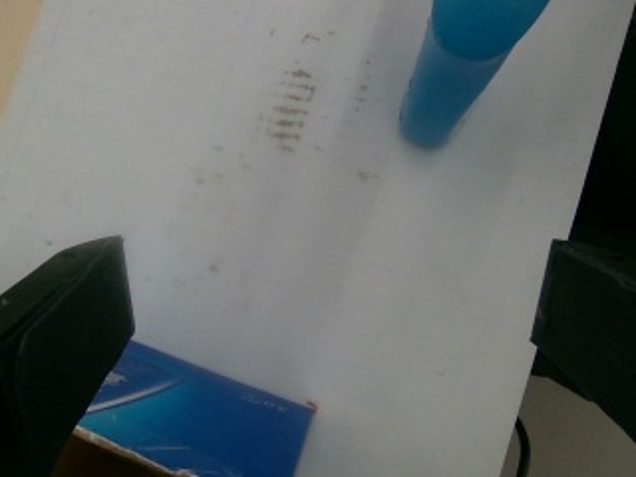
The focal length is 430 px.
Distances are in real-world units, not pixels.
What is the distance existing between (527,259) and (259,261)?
0.683 feet

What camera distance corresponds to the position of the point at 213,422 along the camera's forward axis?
0.253 meters

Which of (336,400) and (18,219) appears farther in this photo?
(18,219)

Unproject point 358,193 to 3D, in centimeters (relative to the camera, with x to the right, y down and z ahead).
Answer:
(3.2, -3.6, 35.3)

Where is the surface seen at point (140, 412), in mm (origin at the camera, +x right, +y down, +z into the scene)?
(-99, 97, 232)

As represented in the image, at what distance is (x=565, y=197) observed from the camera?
343mm

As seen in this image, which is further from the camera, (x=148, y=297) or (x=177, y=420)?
(x=148, y=297)

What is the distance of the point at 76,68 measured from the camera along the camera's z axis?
0.384m

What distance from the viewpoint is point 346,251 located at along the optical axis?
0.349m

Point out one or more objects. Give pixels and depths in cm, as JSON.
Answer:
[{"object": "bottle", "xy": [452, 68], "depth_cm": 22.8}]

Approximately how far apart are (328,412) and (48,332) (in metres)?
0.302

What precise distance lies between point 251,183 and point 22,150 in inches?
8.69

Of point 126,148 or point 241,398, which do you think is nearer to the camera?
point 241,398

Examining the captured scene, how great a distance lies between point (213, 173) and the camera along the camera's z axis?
36.3cm

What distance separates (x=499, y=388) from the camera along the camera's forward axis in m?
0.331

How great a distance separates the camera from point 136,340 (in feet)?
1.155

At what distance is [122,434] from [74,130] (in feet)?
0.950

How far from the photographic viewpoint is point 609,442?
0.940 metres
